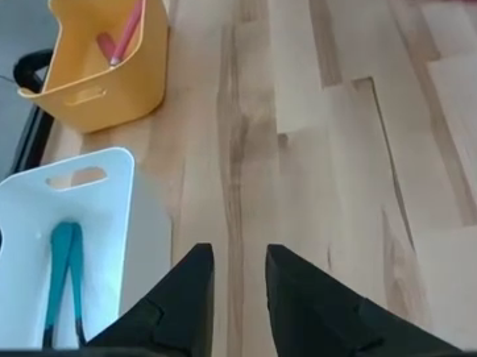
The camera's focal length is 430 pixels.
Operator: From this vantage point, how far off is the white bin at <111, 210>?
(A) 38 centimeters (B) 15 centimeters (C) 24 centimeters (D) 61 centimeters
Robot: (A)
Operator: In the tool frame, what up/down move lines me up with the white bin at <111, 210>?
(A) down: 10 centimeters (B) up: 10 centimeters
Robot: (A)
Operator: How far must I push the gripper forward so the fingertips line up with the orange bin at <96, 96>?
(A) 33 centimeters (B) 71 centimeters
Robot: (A)
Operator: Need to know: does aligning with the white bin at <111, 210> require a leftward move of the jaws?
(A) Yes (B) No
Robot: (A)
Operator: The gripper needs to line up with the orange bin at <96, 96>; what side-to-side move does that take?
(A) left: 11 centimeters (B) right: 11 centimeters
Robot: (A)
